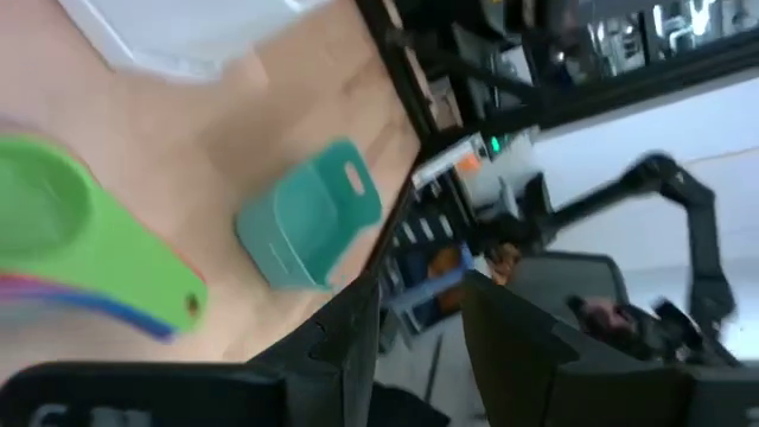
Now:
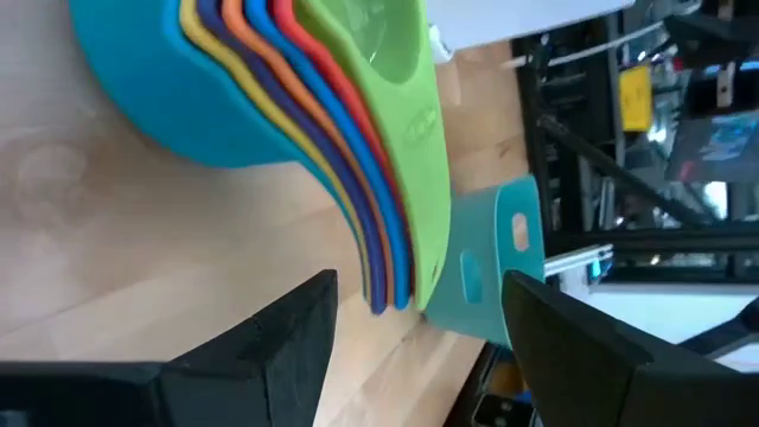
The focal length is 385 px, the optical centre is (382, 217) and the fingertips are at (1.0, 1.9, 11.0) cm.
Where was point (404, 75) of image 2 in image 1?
[81, 225]
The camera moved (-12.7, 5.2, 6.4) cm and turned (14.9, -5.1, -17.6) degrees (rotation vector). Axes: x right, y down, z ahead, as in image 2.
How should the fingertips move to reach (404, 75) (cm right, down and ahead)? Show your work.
In image 1: (81, 225)
Lens distortion: small
With the camera's turn undone = (81, 225) rotated by (-14.9, 5.1, 17.6) degrees = (126, 239)
Shift in x = 126 - 404 = -278 px
Pixels from centre = 126 - 382 = -256 px
Depth = (focal length · move right - pixels from centre · move ahead) / shift = (385 · (-12.7) - (-256) · 6.4) / (-278) = (-4889.5 - (-1638.4)) / (-278) = -3251.1 / (-278) = 11.7 cm
Right of the camera = (x - centre x) · depth / focal length = (404 - 382) · 11.7 / 385 = 0.7 cm
Down from the camera = (y - centre y) · depth / focal length = (75 - 217) · 11.7 / 385 = -4.3 cm
From the fingertips = (right, down, depth) - fingertips = (0.7, -4.3, 11.7) - (1.0, 1.9, 11.0) = (-0.3, -6.2, 0.7) cm
If I closed now, would that point be between the fingertips? no
